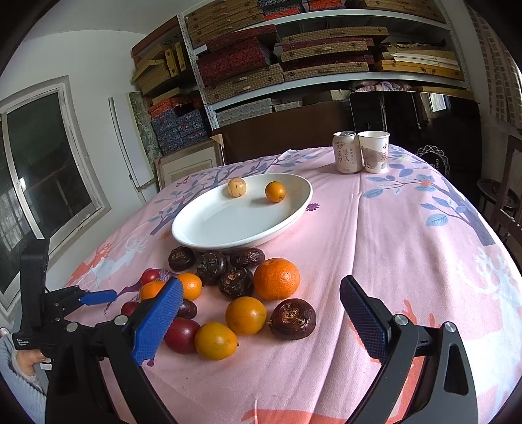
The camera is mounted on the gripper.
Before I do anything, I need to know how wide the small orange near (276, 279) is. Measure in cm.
Looks like 4.5 cm.
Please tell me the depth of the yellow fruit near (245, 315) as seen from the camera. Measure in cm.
Looks like 16.0 cm.
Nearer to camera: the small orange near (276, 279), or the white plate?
Looks like the small orange.
